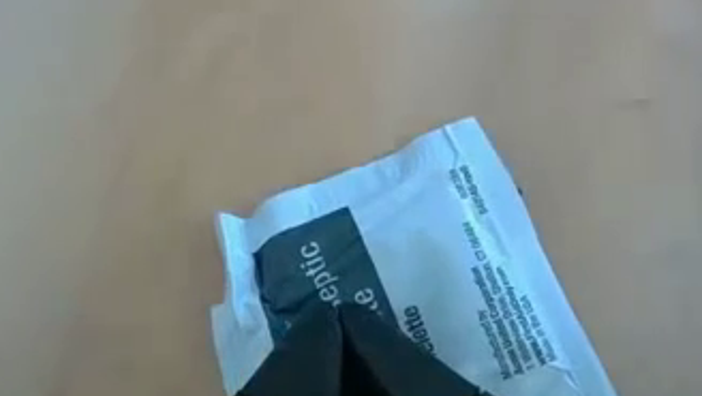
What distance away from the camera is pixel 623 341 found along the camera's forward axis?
10.4 cm

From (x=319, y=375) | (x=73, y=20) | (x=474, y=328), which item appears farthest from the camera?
(x=73, y=20)

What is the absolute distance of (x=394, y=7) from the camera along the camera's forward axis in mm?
124

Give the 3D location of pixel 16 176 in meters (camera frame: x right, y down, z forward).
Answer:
(-0.060, -0.004, 0.121)

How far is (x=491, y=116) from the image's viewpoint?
11.6 cm

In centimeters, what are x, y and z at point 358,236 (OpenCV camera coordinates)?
(0.1, 0.6, 11.0)

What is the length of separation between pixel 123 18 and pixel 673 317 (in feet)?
0.346

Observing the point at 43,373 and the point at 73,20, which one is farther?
the point at 73,20

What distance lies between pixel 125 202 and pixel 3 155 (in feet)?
0.087

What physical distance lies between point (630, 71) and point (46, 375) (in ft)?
0.350

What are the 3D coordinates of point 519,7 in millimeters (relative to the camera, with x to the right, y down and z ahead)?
(28, -32, 122)

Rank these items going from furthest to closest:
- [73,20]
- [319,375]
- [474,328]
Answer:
[73,20], [474,328], [319,375]

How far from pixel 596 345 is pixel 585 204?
21mm

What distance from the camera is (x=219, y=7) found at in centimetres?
12.7

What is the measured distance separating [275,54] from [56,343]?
0.062 m

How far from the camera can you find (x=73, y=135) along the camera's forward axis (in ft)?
0.402

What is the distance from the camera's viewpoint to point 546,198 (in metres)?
0.111

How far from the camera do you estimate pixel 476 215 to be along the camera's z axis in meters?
0.109

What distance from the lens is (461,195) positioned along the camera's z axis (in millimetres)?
111

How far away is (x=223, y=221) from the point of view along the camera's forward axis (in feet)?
0.373

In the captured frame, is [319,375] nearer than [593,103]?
Yes
